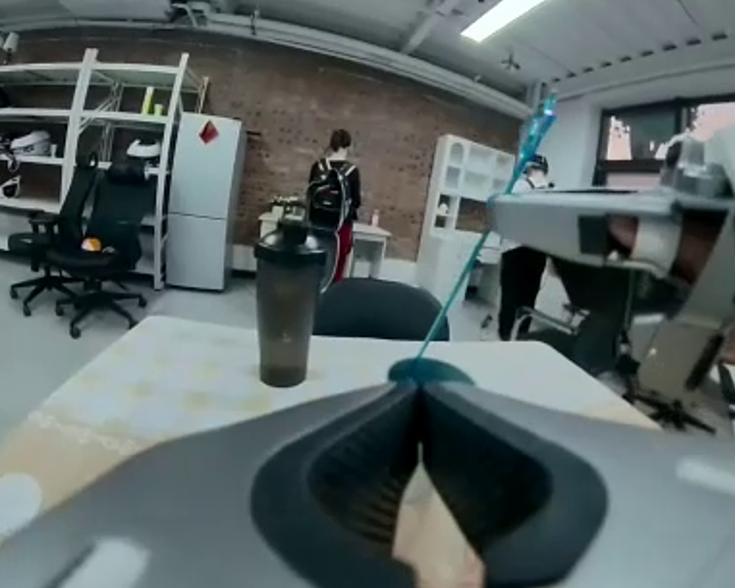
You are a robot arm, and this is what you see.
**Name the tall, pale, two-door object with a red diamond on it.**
It is a refrigerator.

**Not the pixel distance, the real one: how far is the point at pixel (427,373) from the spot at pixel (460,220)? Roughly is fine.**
about 335cm

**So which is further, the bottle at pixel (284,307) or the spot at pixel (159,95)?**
the spot at pixel (159,95)

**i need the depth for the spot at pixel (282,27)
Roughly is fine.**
about 199cm

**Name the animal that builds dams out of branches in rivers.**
Beaver

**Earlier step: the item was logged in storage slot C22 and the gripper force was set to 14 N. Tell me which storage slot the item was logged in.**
The item was logged in storage slot C22.

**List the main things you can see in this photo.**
Table, shaker bottle, office chairs, shelves, fridge, people, gripper

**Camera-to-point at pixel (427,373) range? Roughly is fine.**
about 26cm

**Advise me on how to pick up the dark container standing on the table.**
Grip it around the middle of its body and keep it upright in case there is liquid inside.

